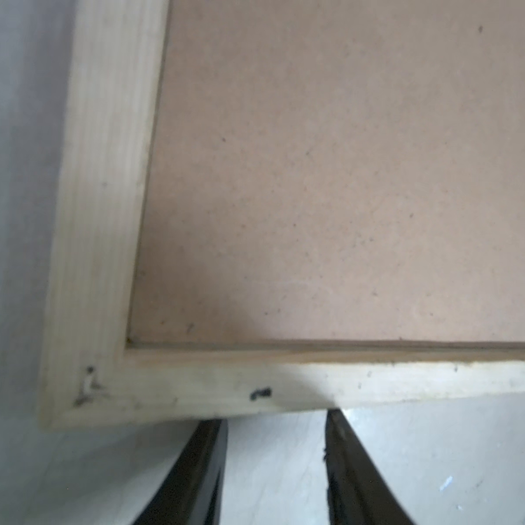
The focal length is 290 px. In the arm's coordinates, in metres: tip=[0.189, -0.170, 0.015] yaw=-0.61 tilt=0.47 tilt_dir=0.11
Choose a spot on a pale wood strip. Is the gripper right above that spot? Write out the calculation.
Pale wood strip: at (123, 182)
Where the gripper would land: (266, 416)
Error right in the picture ≈ -0.036 m
Error up in the picture ≈ 0.069 m
Picture right, in the arm's axes = (cos(yaw), sin(yaw)) = (cos(-0.61), sin(-0.61)) = (0.820, -0.573)
Picture up, in the arm's axes = (-sin(yaw), cos(yaw)) = (0.573, 0.820)
Move = error right · picture right + error up · picture up = -0.036 · (0.820, -0.573) + 0.069 · (0.573, 0.820) = (0.010, 0.077) m
Target = tip + move = (0.189, -0.170) + (0.010, 0.077) = (0.199, -0.093) m
Length of the move = √(0.010² + 0.077²) = 0.078 m
Lined up (within 0.02 m)? 0.078 ≥ 0.02, so no
